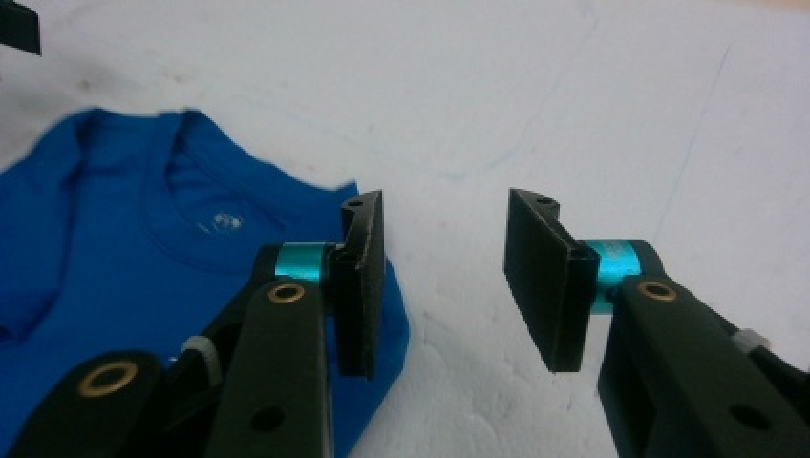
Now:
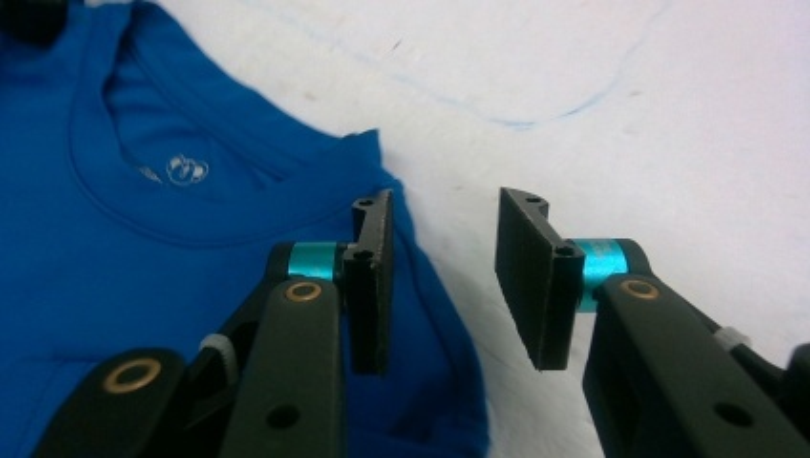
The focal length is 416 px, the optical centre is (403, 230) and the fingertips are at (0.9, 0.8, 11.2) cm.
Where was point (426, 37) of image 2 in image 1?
[391, 122]
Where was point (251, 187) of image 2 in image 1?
[274, 230]
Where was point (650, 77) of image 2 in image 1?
[543, 138]
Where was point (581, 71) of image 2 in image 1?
[498, 138]
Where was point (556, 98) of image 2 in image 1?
[481, 157]
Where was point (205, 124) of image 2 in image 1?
[237, 190]
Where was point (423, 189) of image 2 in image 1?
[393, 225]
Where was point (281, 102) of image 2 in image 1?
[291, 172]
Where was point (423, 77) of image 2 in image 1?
[389, 149]
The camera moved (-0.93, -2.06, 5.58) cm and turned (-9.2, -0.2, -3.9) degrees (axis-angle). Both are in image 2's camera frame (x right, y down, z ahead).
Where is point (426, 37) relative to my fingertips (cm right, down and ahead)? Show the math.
Same point in image 1: (391, 122)
Lens distortion: small
Without the rotation = (391, 122) rotated by (9.2, 0.2, 3.9) degrees = (402, 46)
Parallax in x = 402 - 426 = -24 px
Pixels from centre = 402 - 403 = -1 px
Depth = (focal length * move right - pixels from centre * move ahead) / parallax = (416 * (-0.93) - (-1) * 5.58) / (-24) = (-386.88 - (-5.58)) / (-24) = -381.3 / (-24) = 15.9 cm
Right of the camera = (x - centre x) * depth / focal length = (426 - 403) * 15.9 / 416 = 0.9 cm
Down from the camera = (y - centre y) * depth / focal length = (37 - 230) * 15.9 / 416 = -7.4 cm
Offset = (right, down, depth) - fingertips = (0.9, -7.4, 15.9) - (0.9, 0.8, 11.2) = (0.0, -8.2, 4.7) cm
If I closed now, would that point be between the fingertips? no
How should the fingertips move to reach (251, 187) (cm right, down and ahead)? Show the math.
Same point in image 1: (274, 230)
Lens distortion: small
Without the rotation = (274, 230) rotated by (9.2, 0.2, 3.9) degrees = (276, 154)
Parallax in y = 154 - 187 = -33 px
Pixels from centre = 154 - 230 = -76 px
Depth = (focal length * move down - pixels from centre * move ahead) / parallax = (416 * (-2.06) - (-76) * 5.58) / (-33) = (-856.96 - (-424.08)) / (-33) = -432.88 / (-33) = 13.1 cm
Right of the camera = (x - centre x) * depth / focal length = (251 - 403) * 13.1 / 416 = -4.8 cm
Down from the camera = (y - centre y) * depth / focal length = (187 - 230) * 13.1 / 416 = -1.4 cm
Offset = (right, down, depth) - fingertips = (-4.8, -1.4, 13.1) - (0.9, 0.8, 11.2) = (-5.7, -2.2, 1.9) cm
If I closed now, would that point be between the fingertips? no
